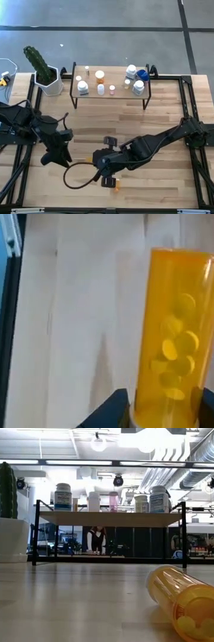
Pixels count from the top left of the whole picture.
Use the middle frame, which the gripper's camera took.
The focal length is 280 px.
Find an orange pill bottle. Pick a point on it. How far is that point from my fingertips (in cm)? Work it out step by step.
Where the fingertips would meet: pixel (162, 400), depth ≈ 10.9 cm
Orange pill bottle: pixel (177, 334), depth ≈ 8.2 cm
Ahead = object depth − fingertip depth = 8.2 − 10.9 = -2.7 cm
Right of the fingertips ≈ 0.2 cm
Down from the fingertips ≈ -2.4 cm
Straight-line distance = √(ahead² + right² + down²) = √((-2.7)² + 0.2² + (-2.4)²) = 3.6 cm
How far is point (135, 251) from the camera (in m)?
0.41
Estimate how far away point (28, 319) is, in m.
0.38
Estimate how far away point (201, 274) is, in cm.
7.8
